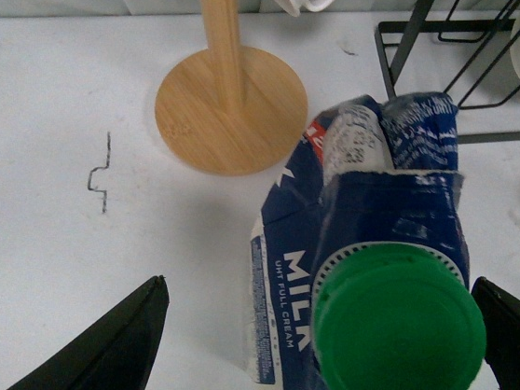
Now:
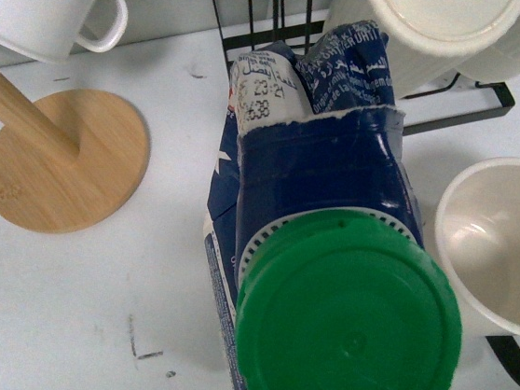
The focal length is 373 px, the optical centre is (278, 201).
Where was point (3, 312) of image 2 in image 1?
[168, 239]
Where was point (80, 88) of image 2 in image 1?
[243, 44]
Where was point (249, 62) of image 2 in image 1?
moved
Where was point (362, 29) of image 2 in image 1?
moved
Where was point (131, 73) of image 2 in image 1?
[287, 39]
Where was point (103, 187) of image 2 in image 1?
[269, 139]
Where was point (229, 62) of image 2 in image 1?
[383, 45]
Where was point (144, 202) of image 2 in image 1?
hidden
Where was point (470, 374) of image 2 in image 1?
out of view
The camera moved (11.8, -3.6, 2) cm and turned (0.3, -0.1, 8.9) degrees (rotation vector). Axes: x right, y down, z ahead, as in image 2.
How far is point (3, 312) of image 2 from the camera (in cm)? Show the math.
In image 1: (168, 239)
Lens distortion: small
With the camera's turn undone = (168, 239) rotated by (-0.3, 0.1, -8.9) degrees = (176, 257)
Parallax in x = 176 - 3 = 173 px
Pixels from centre = 176 - 278 = -102 px
Depth = (focal length · move right - pixels from centre · move ahead) / parallax = (373 · 11.8 - (-102) · 2) / 173 = (4401.4 - (-204)) / 173 = 4605.4 / 173 = 26.6 cm
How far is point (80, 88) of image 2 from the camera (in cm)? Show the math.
In image 1: (243, 44)
Lens distortion: small
With the camera's turn undone = (243, 44) rotated by (-0.3, 0.1, -8.9) degrees = (220, 54)
Parallax in x = 220 - 80 = 140 px
Pixels from centre = 220 - 278 = -58 px
Depth = (focal length · move right - pixels from centre · move ahead) / parallax = (373 · 11.8 - (-58) · 2) / 140 = (4401.4 - (-116)) / 140 = 4517.4 / 140 = 32.3 cm
